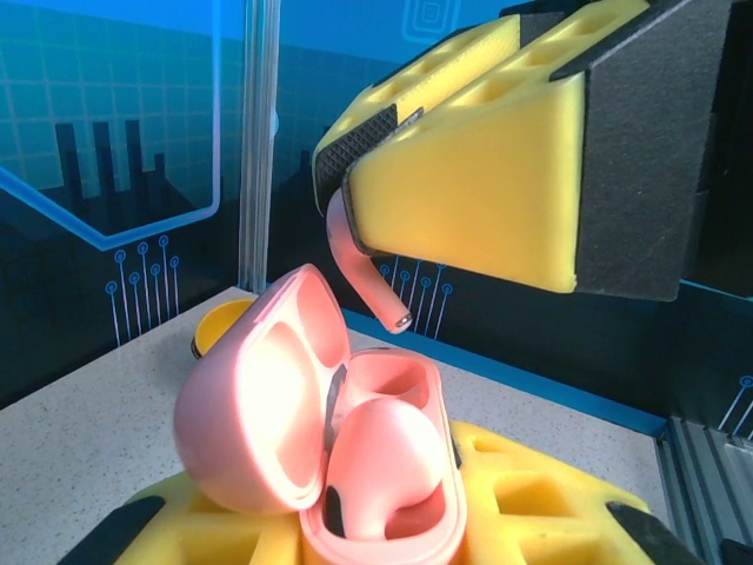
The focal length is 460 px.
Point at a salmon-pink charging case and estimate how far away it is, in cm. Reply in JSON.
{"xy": [260, 453], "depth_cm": 4.6}
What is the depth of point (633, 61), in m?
0.07
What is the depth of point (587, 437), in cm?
59.6
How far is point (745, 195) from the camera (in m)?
0.09
